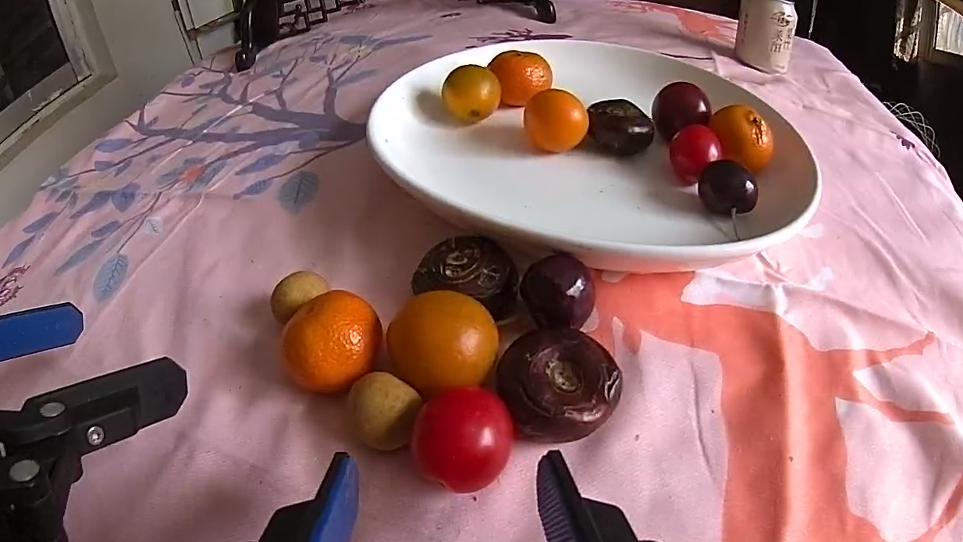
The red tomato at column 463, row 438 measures 2.9cm across.
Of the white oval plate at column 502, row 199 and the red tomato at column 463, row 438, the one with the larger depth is the white oval plate.
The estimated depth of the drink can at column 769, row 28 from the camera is 32.6cm.
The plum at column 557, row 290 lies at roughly 16.4cm from the camera.
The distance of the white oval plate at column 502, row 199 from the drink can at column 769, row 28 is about 40.1cm.
